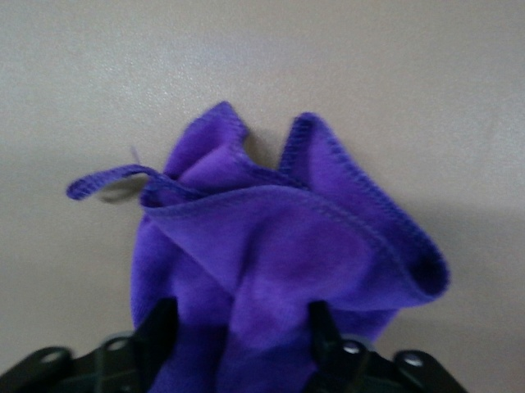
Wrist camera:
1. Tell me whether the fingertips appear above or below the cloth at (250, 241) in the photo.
below
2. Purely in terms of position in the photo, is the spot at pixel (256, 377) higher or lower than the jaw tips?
lower
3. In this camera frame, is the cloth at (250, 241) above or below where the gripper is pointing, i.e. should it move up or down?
up
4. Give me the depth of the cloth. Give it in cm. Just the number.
12.9
